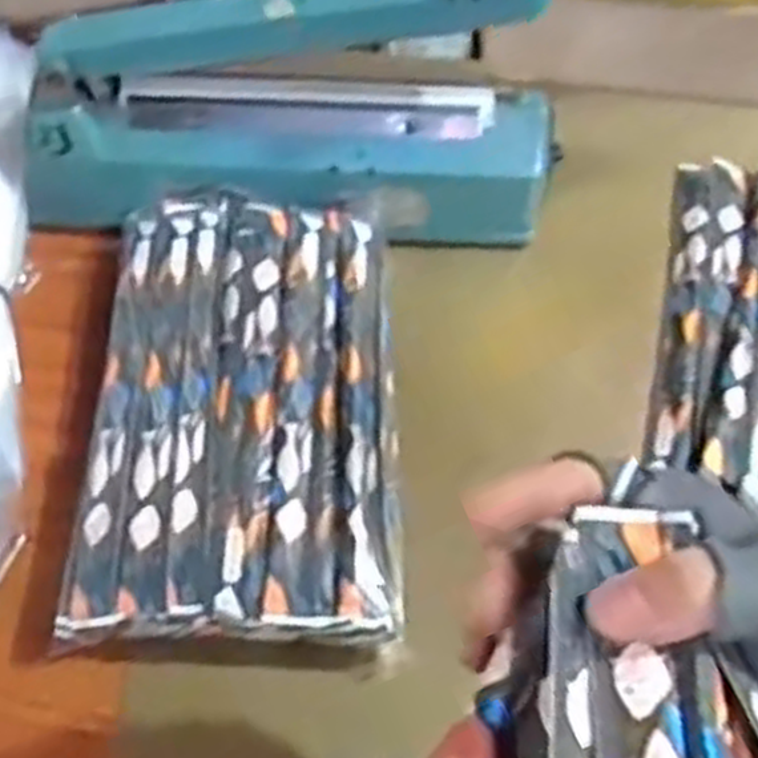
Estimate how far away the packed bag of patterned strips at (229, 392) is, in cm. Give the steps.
Edge pixels: (229, 191), (229, 636)
Physical size ≈ 23.3 cm
Apparent size = 636 - 191 = 445 px
Focal length ≈ 1030 px
Depth = focal length × physical size / apparent size = 1030 × 23.3 / 445 = 53.9 cm
